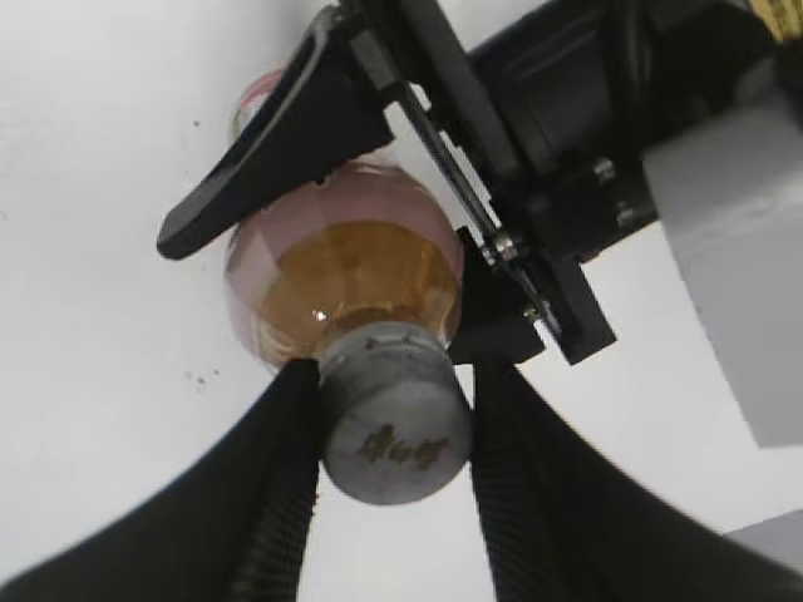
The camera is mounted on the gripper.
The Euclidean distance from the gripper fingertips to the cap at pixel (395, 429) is 13 mm.
